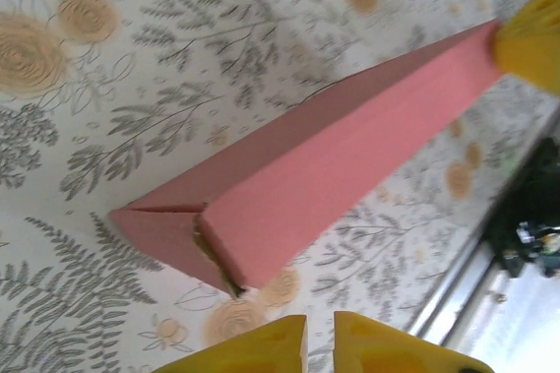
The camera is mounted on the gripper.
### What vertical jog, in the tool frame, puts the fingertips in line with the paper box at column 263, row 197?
Up 2.1cm.

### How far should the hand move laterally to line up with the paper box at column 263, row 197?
Left 1.6cm.

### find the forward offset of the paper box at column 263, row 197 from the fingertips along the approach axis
About 3.0cm.

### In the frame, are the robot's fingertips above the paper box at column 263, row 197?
No.

